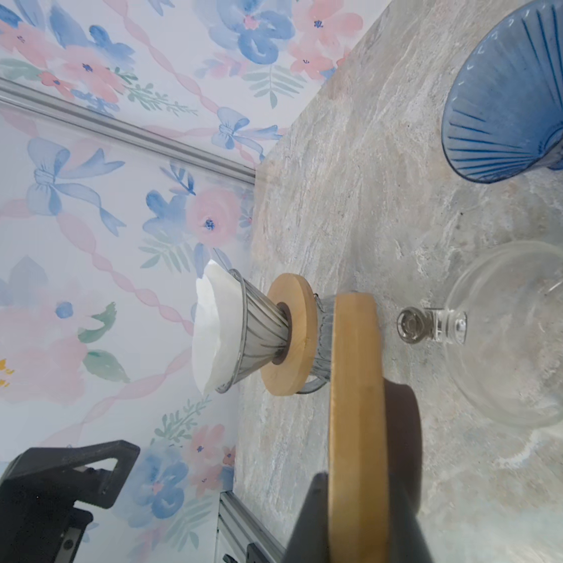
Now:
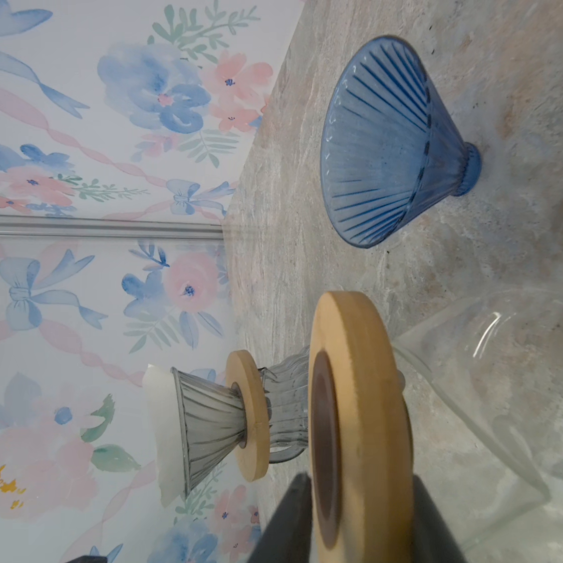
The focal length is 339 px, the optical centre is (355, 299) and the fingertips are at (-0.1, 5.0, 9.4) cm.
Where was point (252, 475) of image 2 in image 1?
[286, 389]
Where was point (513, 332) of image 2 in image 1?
out of view
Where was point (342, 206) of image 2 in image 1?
[461, 147]
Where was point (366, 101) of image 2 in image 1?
[521, 50]
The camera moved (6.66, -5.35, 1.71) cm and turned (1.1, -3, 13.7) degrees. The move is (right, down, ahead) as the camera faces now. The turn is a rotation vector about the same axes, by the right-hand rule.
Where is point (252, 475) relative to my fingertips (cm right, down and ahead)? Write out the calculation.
In image 1: (286, 389)
Lens distortion: small
Without the rotation = (286, 389) rotated by (-1.1, 3, -13.7) degrees = (328, 407)
Parallax in x = 328 - 252 = 76 px
Pixels from centre = 328 - 355 = -27 px
Depth = (focal length · move right - pixels from centre · move ahead) / parallax = (339 · 6.66 - (-27) · 1.71) / 76 = (2257.74 - (-46.17)) / 76 = 2303.91 / 76 = 30.3 cm
Right of the camera ≈ -9.2 cm
Down from the camera ≈ 14.8 cm
From the fingertips = (right, down, depth) - fingertips = (-9.2, 14.8, 30.3) - (-0.1, 5.0, 9.4) = (-9.1, 9.8, 20.9) cm
Would the fingertips close on that exact spot? no
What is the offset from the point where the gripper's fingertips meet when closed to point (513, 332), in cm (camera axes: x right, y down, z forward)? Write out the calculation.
In image 1: out of view, so can't triangulate
Estimated depth ≈ 19.8 cm
Right of the camera = (x - centre x) · depth / focal length = (513 - 355) · 19.8 / 339 = 9.2 cm
Down from the camera = (y - centre y) · depth / focal length = (332 - 299) · 19.8 / 339 = 1.9 cm
From the fingertips = (right, down, depth) - fingertips = (9.2, 1.9, 19.8) - (-0.1, 5.0, 9.4) = (9.3, -3.1, 10.4) cm
Would the fingertips close on that exact spot? no
